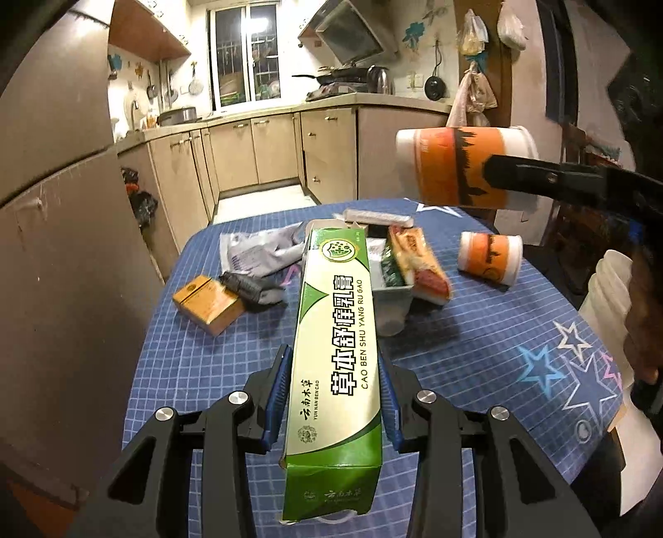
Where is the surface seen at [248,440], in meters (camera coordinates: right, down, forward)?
(-0.025, 0.048, 0.063)

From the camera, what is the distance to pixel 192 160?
124.1cm

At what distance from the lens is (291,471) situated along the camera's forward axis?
7.1 cm

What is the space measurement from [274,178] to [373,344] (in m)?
2.47

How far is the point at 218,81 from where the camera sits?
1.88 m

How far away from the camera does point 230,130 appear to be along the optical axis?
1883mm

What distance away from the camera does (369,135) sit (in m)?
0.90

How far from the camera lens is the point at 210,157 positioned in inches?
71.84

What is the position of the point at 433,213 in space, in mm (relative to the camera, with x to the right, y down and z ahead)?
(211, -139, 486)

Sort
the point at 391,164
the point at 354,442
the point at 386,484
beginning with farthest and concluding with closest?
the point at 391,164 > the point at 386,484 > the point at 354,442

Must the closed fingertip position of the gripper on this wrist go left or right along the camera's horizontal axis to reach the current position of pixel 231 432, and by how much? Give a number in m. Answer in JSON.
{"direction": "left", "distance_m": 0.028}

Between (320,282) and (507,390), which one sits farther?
(507,390)

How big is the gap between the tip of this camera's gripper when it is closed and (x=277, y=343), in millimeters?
131

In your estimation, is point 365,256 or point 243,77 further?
point 243,77

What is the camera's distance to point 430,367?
8.45 inches

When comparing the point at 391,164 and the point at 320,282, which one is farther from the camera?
the point at 391,164

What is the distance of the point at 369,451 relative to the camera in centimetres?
7.7

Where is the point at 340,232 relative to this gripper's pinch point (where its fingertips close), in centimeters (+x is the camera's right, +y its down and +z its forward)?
(0.6, -6.6, 3.2)

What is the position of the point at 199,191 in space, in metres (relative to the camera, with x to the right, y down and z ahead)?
(-0.835, -0.569, 1.395)

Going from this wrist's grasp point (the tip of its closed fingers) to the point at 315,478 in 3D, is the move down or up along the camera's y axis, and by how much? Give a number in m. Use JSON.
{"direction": "down", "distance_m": 0.035}

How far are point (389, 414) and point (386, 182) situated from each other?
1.10 meters

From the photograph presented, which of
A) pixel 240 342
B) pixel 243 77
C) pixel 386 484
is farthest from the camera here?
pixel 243 77

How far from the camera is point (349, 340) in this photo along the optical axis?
10.9cm

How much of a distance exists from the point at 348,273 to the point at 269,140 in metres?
2.36

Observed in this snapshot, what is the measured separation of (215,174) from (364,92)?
157.4 cm

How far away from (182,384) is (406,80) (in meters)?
1.75

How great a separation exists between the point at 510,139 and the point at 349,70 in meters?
1.53
